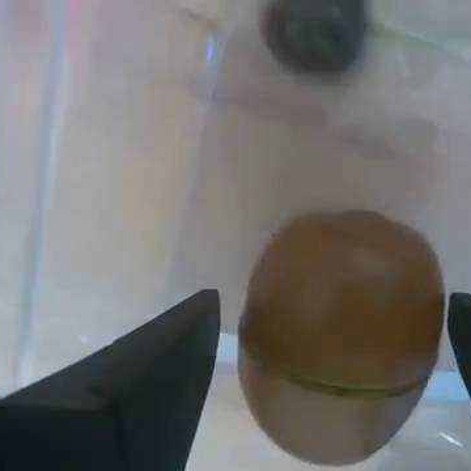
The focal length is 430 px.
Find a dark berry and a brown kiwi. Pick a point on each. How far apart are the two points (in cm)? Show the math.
Dark berry: at (308, 32), depth ≈ 11.2 cm
Brown kiwi: at (340, 334), depth ≈ 9.6 cm
Gap in the image plane ≈ 7.6 cm
Depth gap = 11.2 - 9.6 = 1.6 cm
Distance = √(gap in the image plane² + depth gap²) = √(7.6² + 1.6²) = 7.8 cm
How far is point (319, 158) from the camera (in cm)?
12.5
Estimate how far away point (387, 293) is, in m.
0.098
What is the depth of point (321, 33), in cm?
11.2
